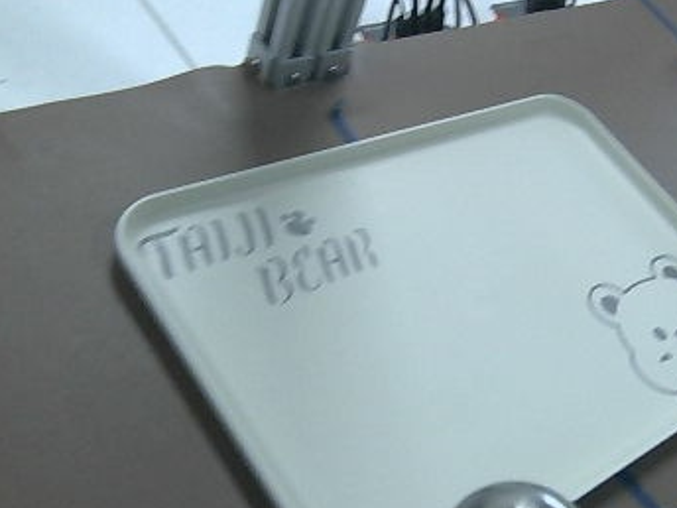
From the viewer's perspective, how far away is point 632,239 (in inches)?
23.86

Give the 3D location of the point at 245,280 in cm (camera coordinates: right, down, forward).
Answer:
(-4.9, 1.5, 49.7)

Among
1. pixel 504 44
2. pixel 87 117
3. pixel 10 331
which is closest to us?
pixel 10 331

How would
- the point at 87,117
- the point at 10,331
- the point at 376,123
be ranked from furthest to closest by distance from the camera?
the point at 376,123
the point at 87,117
the point at 10,331

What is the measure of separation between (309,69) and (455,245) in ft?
0.494

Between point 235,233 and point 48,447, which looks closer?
point 48,447

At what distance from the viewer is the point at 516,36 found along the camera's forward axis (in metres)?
0.738

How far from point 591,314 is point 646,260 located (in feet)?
0.247

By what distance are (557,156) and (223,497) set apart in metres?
0.355

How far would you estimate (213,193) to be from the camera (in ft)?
1.743

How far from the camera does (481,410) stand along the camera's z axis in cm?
47.9

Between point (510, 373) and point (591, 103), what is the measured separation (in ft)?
0.948

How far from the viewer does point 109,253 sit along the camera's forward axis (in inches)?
19.44

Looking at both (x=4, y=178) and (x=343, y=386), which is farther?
(x=4, y=178)

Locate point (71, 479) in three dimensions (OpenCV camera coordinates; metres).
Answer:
(-0.115, 0.098, 0.407)

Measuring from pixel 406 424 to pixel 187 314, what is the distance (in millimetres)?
124

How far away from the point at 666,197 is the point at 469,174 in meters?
0.152

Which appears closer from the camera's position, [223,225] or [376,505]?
[376,505]

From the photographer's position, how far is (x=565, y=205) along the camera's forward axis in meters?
0.611

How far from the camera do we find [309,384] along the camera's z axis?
1.521 feet

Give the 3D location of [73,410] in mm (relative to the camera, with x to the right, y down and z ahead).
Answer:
(-119, 72, 430)

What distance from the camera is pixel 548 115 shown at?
2.200ft

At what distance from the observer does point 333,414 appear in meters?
0.455
